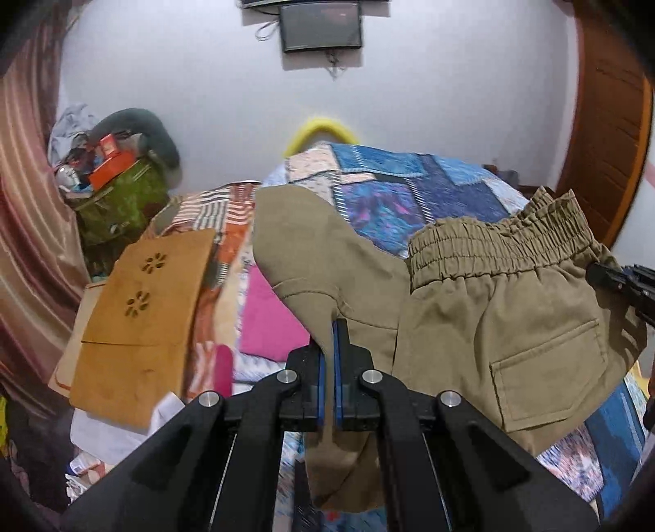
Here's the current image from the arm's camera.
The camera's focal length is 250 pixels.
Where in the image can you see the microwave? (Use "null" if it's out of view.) null
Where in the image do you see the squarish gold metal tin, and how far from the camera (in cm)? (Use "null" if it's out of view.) null
